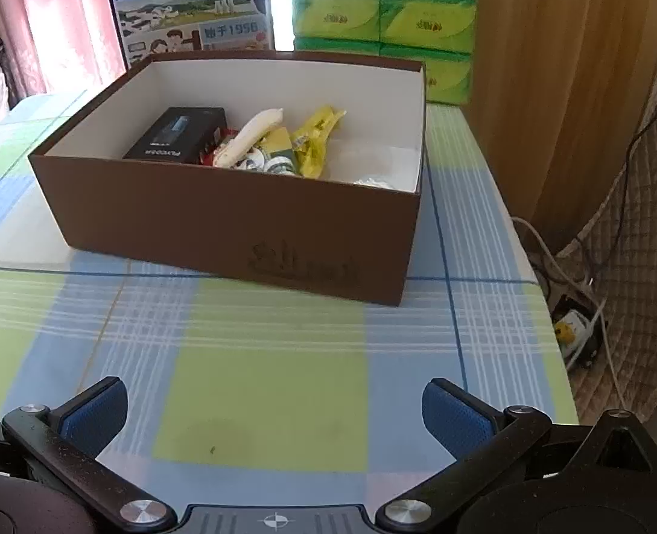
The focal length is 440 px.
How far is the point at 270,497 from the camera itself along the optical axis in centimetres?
26.1

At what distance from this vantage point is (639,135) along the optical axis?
662 mm

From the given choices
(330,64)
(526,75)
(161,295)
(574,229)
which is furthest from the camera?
(574,229)

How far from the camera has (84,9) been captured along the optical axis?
1251 millimetres

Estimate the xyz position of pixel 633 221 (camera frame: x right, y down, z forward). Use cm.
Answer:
(57.5, -8.6, 70.0)

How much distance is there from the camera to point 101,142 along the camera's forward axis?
434 mm

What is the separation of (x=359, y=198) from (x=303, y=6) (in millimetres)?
422

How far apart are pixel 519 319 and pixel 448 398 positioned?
0.278 metres

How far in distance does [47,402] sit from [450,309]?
340 millimetres

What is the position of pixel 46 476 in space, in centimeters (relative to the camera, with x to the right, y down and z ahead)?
(-4.9, 3.8, 6.2)

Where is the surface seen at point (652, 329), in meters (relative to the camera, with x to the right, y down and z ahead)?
(0.573, 0.104, 0.635)

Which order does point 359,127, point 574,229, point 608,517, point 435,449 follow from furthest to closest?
point 574,229, point 359,127, point 435,449, point 608,517

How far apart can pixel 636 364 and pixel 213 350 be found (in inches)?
28.77

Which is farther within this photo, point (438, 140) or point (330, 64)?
point (438, 140)

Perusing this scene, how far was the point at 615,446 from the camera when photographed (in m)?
0.076

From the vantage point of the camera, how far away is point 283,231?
0.334m

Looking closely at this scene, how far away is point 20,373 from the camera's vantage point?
31.3 cm

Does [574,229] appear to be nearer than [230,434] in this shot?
No

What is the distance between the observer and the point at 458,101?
1.977ft

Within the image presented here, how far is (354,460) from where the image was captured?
0.280 m

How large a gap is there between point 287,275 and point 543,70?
638 mm

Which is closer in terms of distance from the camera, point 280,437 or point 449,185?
point 280,437

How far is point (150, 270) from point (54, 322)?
0.343 feet
